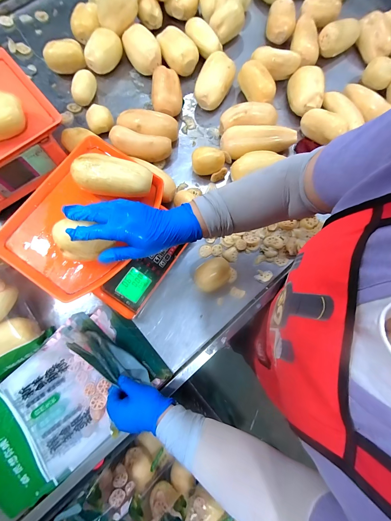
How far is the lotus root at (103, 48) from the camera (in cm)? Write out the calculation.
Opposite edges: (103, 27), (103, 75)
Physical size: about 12.8 cm
Size in pixels = 75 - 27 = 48 px
Focal length: about 230 px
Distance from the camera = focal length * physical size / size in pixels = 230 * 12.8 / 48 = 61.3 cm
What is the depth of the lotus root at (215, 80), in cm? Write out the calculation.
Opposite edges: (226, 55), (200, 107)
Physical size: about 15.5 cm
Size in pixels = sqrt((226 - 200)^2 + (107 - 55)^2) = 58 px
Distance from the camera = focal length * physical size / size in pixels = 230 * 15.5 / 58 = 61.5 cm
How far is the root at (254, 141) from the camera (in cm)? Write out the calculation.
Opposite edges: (220, 145), (297, 133)
Physical size: about 19.5 cm
Size in pixels = sqrt((297 - 220)^2 + (145 - 133)^2) = 78 px
Distance from the camera = focal length * physical size / size in pixels = 230 * 19.5 / 78 = 57.5 cm
